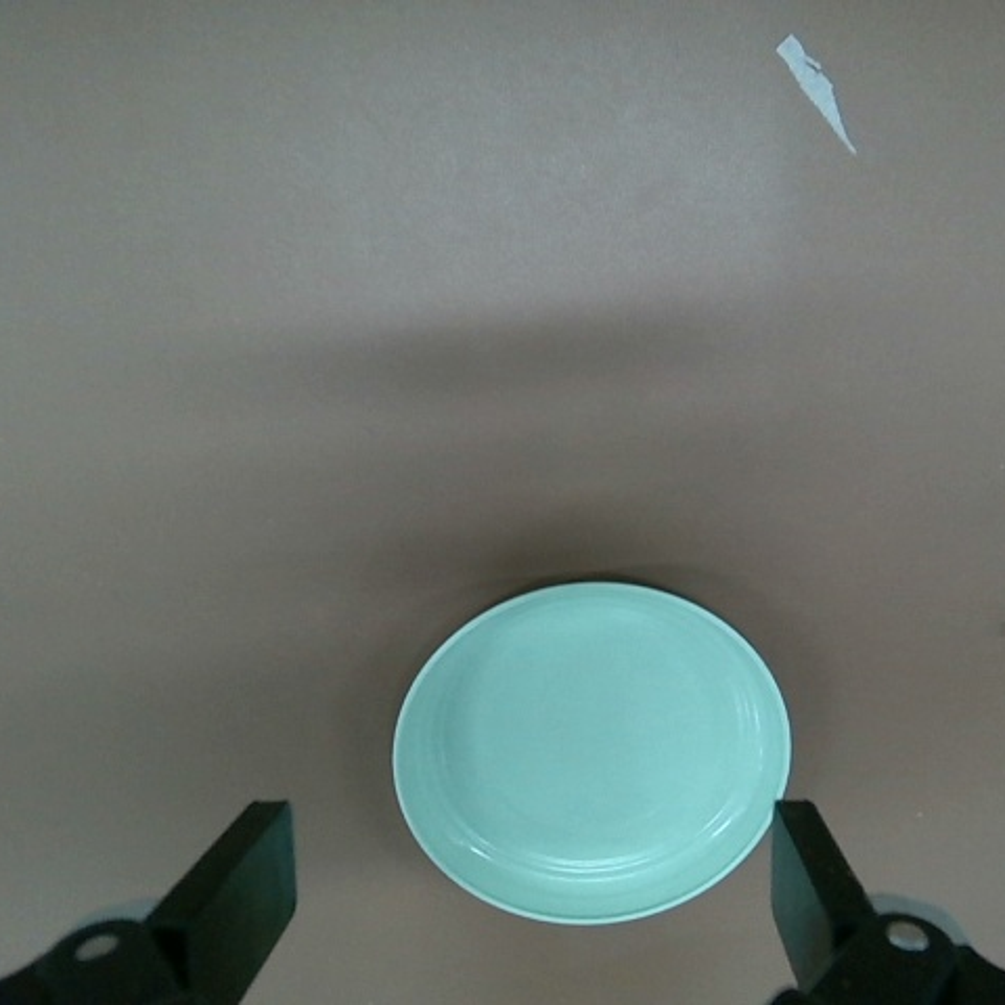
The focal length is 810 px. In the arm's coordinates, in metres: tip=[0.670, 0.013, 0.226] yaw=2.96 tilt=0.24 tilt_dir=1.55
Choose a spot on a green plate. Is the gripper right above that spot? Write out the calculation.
Green plate: pixel (595, 750)
Spot straight below the gripper: (542, 485)
Offset right in the image ≈ 0.022 m
Offset up in the image ≈ -0.142 m
Image right, in the arm's axes = (cos(yaw), sin(yaw)) = (cos(2.96), sin(2.96)) = (-0.984, 0.181)
Image up, in the arm's axes = (-sin(yaw), cos(yaw)) = (-0.181, -0.984)
Move = offset right · image right + offset up · image up = 0.022 · (-0.984, 0.181) + (-0.142) · (-0.181, -0.984) = (0.004, 0.144) m
Goal = tip + move = (0.670, 0.013) + (0.004, 0.144) = (0.674, 0.157) m
Length of the move = √(0.004² + 0.144²) = 0.144 m
Lined up (within 0.02 m)? 0.144 ≥ 0.02, so no
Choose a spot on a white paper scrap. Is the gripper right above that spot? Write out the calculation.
White paper scrap: pixel (815, 95)
Spot straight below the gripper: (542, 485)
Offset right in the image ≈ 0.121 m
Offset up in the image ≈ 0.166 m
Image right, in the arm's axes = (cos(yaw), sin(yaw)) = (cos(2.96), sin(2.96)) = (-0.984, 0.181)
Image up, in the arm's axes = (-sin(yaw), cos(yaw)) = (-0.181, -0.984)
Move = offset right · image right + offset up · image up = 0.121 · (-0.984, 0.181) + 0.166 · (-0.181, -0.984) = (-0.149, -0.141) m
Goal = tip + move = (0.670, 0.013) + (-0.149, -0.141) = (0.521, -0.128) m
Length of the move = √((-0.149)² + (-0.141)²) = 0.205 m
Lined up (within 0.02 m)? 0.205 ≥ 0.02, so no
